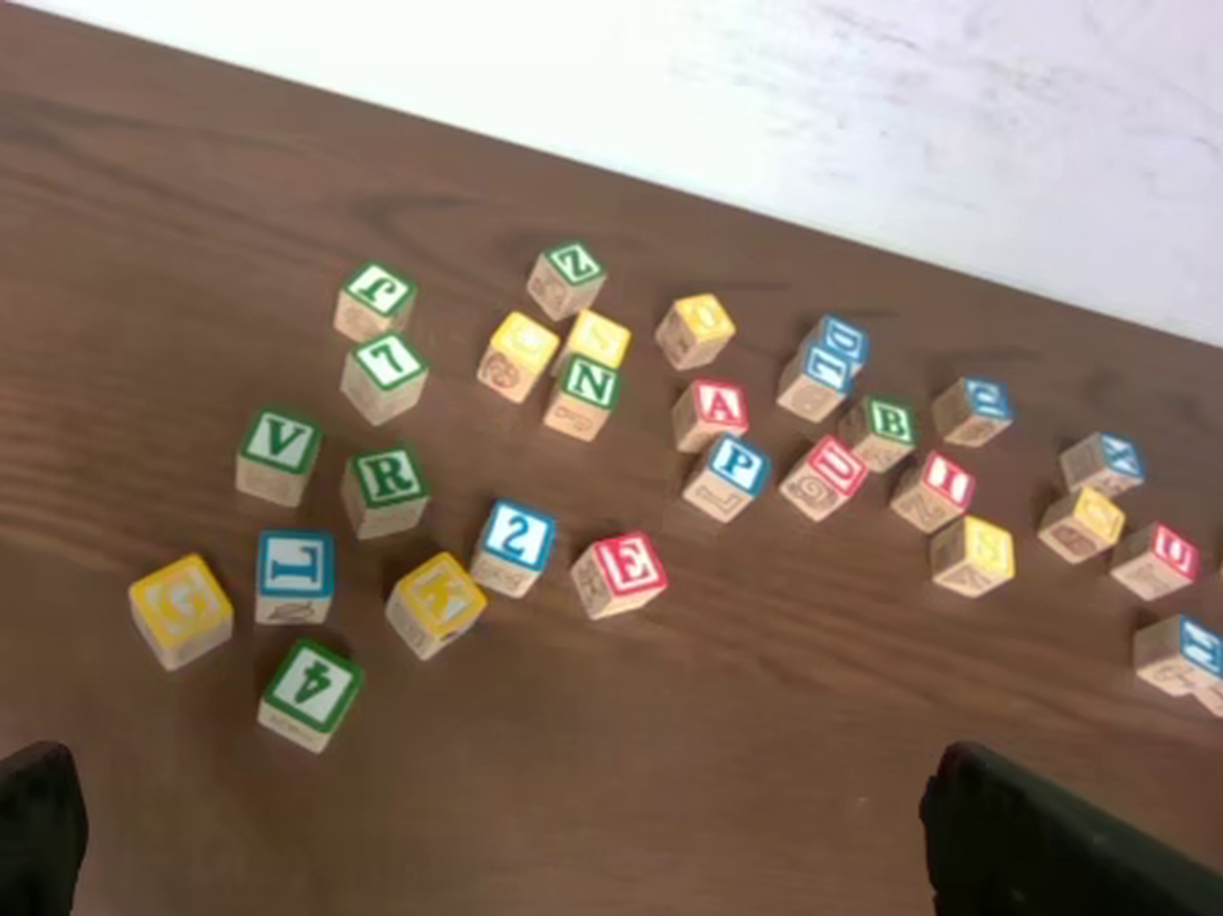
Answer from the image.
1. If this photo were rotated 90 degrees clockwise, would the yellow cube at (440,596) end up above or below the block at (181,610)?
below
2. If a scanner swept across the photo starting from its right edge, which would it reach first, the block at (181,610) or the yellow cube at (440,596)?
the yellow cube
